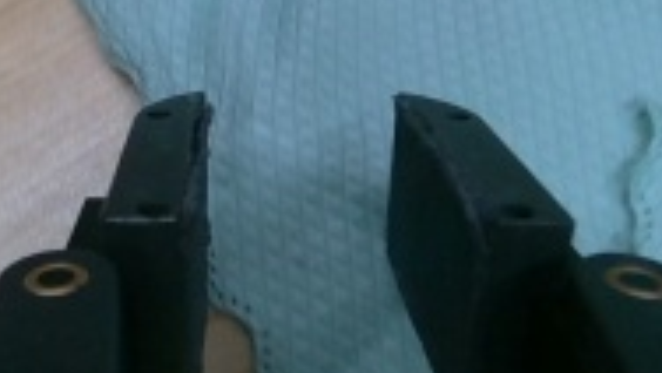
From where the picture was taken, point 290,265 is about 4.4 in away.
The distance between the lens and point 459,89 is 4.8 in.
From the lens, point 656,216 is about 4.7 in away.
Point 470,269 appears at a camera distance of 2.9 in.
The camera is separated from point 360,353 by 4.3 in.
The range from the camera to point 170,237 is 2.8 in.
